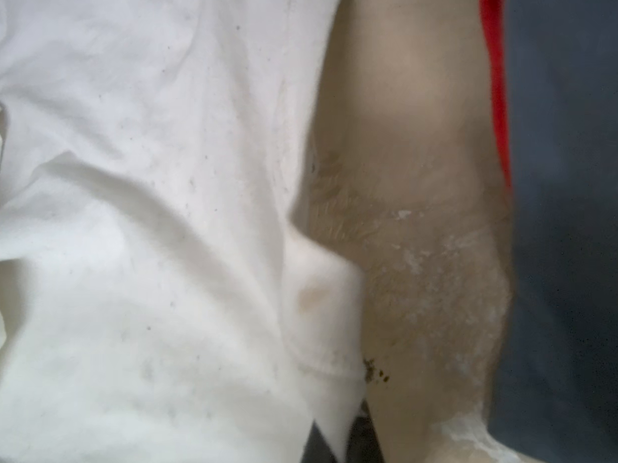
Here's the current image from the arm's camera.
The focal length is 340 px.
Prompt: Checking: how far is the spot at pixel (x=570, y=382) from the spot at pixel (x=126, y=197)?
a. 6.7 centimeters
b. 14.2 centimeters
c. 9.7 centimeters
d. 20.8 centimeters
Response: d. 20.8 centimeters

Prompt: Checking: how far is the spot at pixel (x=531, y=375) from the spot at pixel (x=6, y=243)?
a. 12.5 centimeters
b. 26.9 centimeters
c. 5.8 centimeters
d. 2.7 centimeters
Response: b. 26.9 centimeters

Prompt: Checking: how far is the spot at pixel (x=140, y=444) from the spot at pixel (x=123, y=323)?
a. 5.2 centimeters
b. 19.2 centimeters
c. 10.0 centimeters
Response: a. 5.2 centimeters

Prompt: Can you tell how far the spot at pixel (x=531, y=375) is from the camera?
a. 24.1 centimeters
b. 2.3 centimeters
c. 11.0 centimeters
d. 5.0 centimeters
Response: c. 11.0 centimeters

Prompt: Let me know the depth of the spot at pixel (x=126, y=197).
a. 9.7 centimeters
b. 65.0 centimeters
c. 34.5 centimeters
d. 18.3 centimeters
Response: d. 18.3 centimeters

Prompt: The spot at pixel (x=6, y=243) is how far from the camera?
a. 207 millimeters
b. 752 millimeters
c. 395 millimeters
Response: a. 207 millimeters

